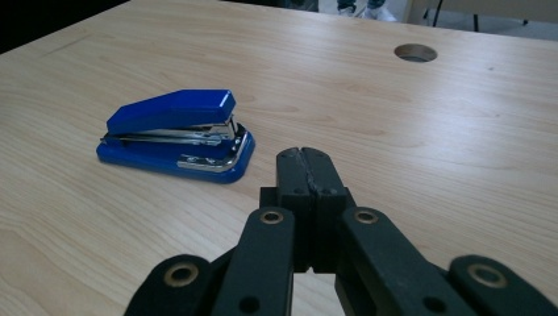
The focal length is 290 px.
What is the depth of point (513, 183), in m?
0.206
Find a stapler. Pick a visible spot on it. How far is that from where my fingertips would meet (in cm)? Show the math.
Where the fingertips would meet: pixel (301, 174), depth ≈ 11.2 cm
Stapler: pixel (175, 134), depth ≈ 23.5 cm
Ahead = object depth - fingertip depth = 23.5 - 11.2 = 12.3 cm
Right of the fingertips ≈ -9.3 cm
Down from the fingertips ≈ -2.5 cm
Straight-line distance = √(ahead² + right² + down²) = √(12.3² + (-9.3)² + (-2.5)²) = 15.6 cm
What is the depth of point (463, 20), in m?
1.606
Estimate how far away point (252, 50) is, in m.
0.382
